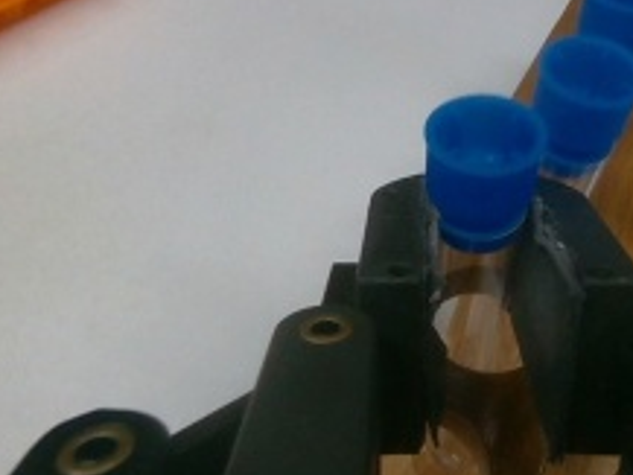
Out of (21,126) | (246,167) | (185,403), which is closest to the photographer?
(185,403)

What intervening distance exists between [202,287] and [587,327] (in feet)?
0.558

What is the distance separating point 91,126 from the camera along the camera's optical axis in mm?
287

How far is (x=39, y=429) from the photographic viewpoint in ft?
0.653

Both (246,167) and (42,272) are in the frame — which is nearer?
(42,272)

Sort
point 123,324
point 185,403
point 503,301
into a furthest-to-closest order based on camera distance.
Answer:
point 123,324
point 185,403
point 503,301

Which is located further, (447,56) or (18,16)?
(18,16)

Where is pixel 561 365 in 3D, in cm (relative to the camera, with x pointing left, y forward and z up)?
(-3.1, 7.6, -1.6)

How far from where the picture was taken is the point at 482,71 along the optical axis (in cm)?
29.6

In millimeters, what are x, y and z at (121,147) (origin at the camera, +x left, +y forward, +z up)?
(80, 277, 38)

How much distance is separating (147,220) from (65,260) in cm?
3.1

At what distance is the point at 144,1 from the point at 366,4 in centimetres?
12.1

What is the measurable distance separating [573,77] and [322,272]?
6.05 inches

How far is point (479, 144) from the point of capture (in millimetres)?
82

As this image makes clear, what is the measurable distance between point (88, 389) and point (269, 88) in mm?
154

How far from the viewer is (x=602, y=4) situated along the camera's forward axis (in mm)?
84

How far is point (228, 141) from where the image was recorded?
27.6 centimetres

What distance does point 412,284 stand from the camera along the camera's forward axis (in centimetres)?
7.5

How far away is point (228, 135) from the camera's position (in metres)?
0.277

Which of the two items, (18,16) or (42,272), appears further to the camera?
(18,16)

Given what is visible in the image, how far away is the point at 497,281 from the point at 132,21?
306 mm

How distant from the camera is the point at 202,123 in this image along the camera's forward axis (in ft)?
0.933

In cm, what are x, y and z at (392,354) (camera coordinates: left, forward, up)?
(-1.0, 7.9, -1.4)
